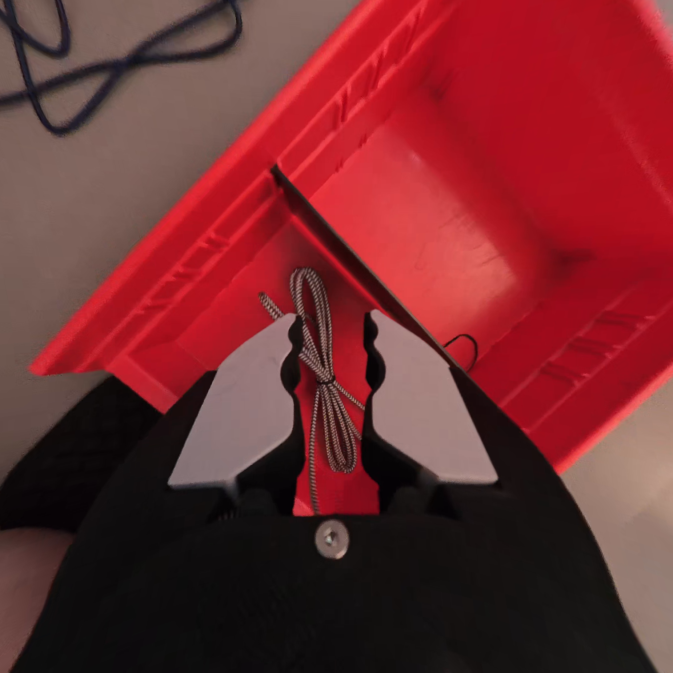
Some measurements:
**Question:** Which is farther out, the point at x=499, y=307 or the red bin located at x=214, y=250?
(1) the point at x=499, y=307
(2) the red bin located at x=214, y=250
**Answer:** (1)

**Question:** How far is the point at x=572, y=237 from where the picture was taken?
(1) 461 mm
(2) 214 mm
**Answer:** (2)

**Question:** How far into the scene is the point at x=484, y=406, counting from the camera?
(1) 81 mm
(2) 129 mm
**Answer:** (1)

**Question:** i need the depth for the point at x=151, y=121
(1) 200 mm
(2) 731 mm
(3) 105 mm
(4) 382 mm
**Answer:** (1)

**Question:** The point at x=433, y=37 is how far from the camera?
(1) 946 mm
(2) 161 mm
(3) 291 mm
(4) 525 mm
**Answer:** (2)

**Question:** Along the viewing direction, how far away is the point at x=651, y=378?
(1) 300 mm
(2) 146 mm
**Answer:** (2)

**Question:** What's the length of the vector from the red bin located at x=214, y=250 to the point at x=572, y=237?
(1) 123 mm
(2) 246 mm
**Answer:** (2)

